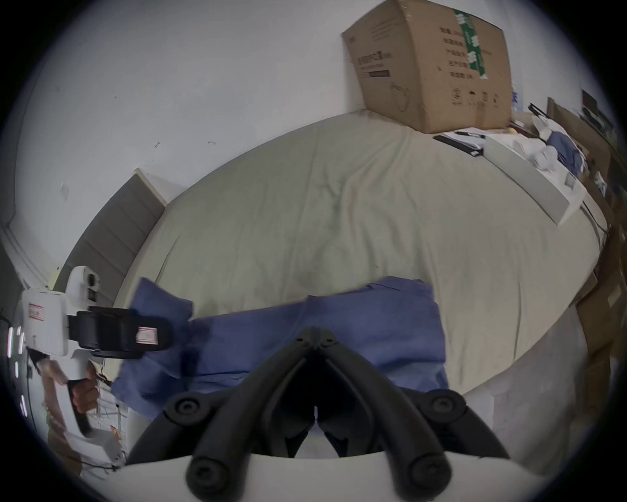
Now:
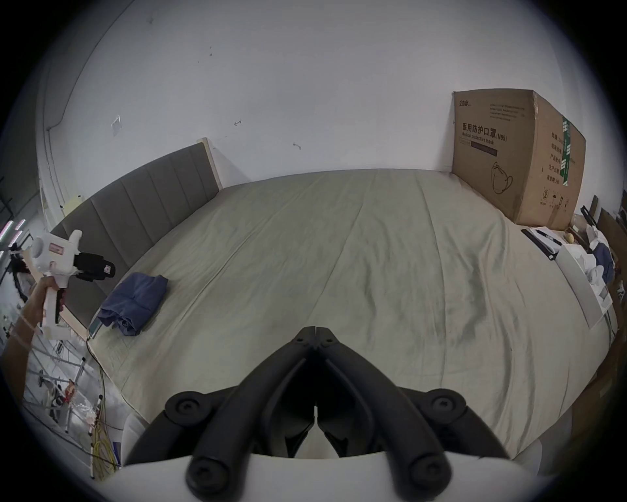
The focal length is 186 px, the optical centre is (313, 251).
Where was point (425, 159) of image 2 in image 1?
[334, 106]
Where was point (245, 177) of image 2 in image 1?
[181, 187]
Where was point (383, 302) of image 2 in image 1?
[245, 253]
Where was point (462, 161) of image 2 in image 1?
[369, 94]
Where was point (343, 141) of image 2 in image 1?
[248, 121]
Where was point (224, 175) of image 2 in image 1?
[164, 192]
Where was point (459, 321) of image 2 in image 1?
[309, 250]
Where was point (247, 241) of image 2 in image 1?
[176, 242]
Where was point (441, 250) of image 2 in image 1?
[311, 188]
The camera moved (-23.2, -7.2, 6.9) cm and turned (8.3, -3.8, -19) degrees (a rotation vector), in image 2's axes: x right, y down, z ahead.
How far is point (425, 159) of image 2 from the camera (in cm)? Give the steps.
Match in image 1: (334, 106)
Lens distortion: too large to triangulate
Depth ≈ 86.1 cm
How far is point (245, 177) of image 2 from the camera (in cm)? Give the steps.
Match in image 1: (181, 187)
Lens distortion: too large to triangulate
Depth ≈ 109.5 cm
